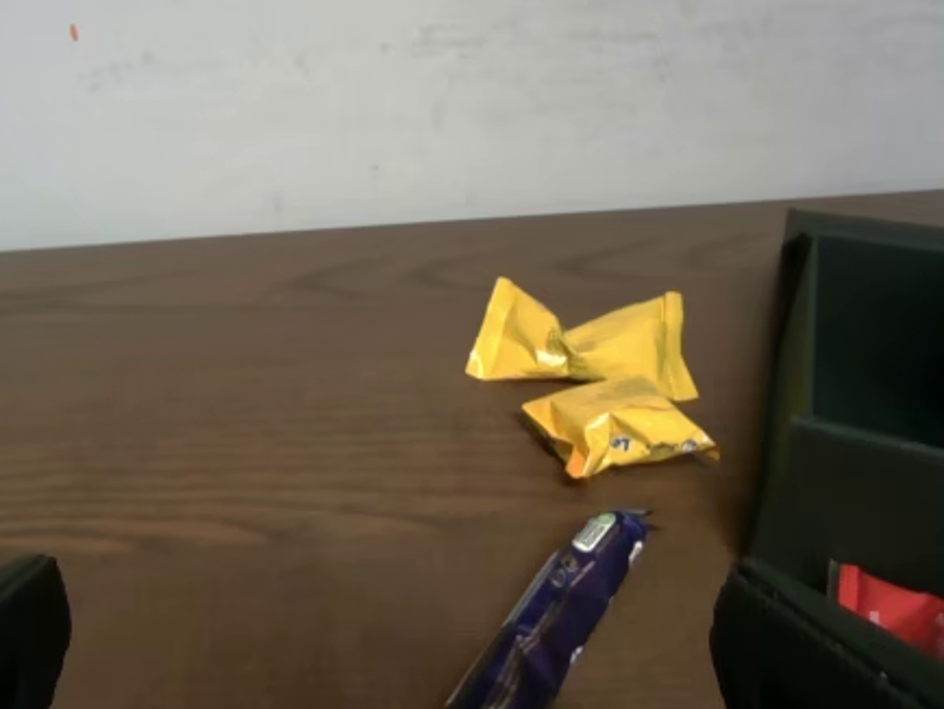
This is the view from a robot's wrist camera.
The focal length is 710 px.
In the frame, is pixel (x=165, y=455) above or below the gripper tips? above
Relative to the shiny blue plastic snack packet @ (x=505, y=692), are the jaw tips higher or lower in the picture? higher
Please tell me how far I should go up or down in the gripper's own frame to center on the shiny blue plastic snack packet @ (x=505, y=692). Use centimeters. down 11.7
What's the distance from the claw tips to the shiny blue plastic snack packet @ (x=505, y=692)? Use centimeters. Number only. 14.5
